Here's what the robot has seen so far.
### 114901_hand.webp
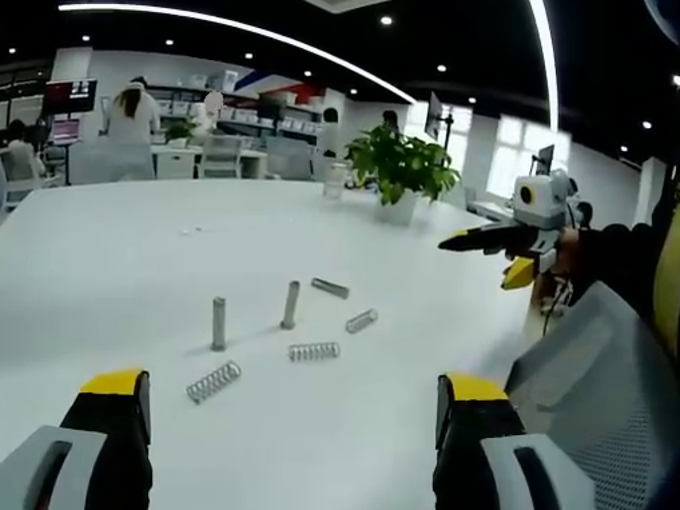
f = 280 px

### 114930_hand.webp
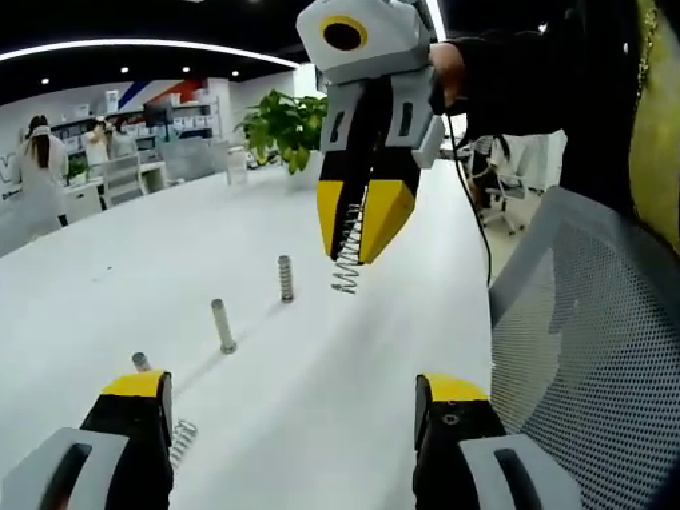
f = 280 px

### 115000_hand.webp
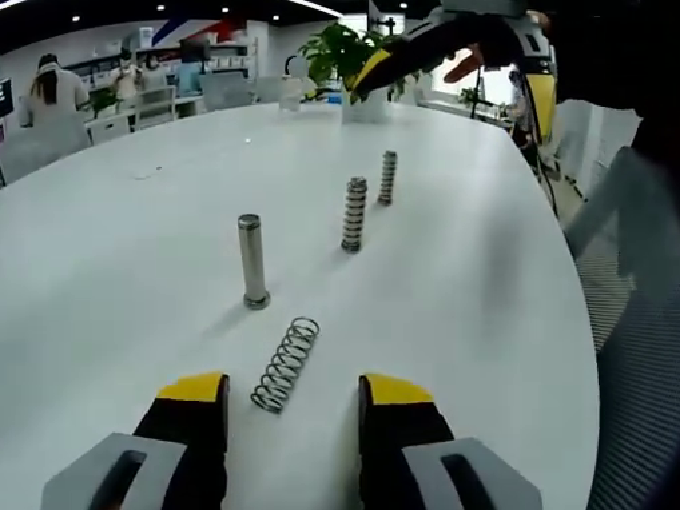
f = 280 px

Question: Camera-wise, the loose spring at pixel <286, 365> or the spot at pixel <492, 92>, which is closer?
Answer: The loose spring at pixel <286, 365> is closer to the camera.

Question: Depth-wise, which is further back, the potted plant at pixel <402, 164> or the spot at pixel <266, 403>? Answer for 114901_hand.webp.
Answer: The potted plant at pixel <402, 164>, by depth.

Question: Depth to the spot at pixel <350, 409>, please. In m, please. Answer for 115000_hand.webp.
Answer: It's roughly 0.12 m from the lens.

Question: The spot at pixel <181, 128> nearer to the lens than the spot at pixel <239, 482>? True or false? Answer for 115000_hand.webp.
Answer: false

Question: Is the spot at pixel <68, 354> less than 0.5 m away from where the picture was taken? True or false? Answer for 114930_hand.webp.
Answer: true

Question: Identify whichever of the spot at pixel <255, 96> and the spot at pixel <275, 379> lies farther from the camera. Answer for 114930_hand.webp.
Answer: The spot at pixel <255, 96> is further away.

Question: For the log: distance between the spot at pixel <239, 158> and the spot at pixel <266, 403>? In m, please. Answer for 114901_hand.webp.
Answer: It comes to 3.18 m.

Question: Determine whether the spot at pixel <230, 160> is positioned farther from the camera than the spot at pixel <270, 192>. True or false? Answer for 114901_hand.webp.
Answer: true

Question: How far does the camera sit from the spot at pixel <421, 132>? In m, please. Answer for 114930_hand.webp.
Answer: That's 0.15 m.

